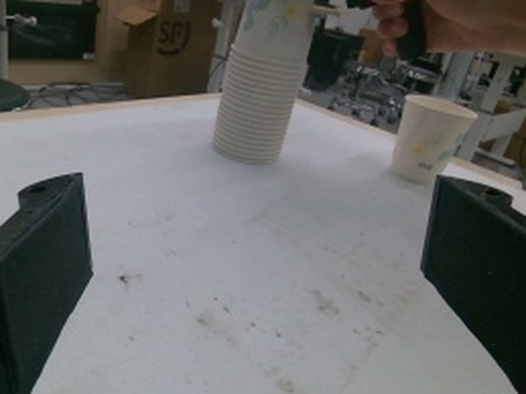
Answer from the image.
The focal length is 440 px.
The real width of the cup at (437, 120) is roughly 0.06 metres.
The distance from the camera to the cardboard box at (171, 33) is 2.61 metres.
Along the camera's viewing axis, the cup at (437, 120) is 0.44 metres out.
